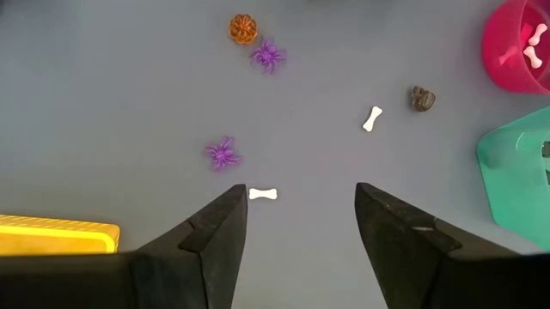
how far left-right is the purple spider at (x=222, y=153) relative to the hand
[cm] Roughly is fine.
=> Left by 6 centimeters
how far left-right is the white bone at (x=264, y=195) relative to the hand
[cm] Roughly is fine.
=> Left by 2 centimeters
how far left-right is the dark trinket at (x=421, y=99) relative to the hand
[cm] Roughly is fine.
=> Right by 13 centimeters
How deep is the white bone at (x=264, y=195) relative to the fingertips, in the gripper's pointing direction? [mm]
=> 125 millimeters
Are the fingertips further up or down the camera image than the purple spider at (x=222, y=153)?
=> Down
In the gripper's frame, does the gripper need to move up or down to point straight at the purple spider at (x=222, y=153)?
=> Down
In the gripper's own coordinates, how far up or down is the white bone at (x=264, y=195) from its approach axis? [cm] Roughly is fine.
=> Down by 7 centimeters
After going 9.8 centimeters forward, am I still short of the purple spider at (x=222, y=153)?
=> Yes
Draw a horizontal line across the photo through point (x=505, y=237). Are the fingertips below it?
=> No
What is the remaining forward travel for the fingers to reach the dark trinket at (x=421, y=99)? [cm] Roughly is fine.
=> 17 centimeters
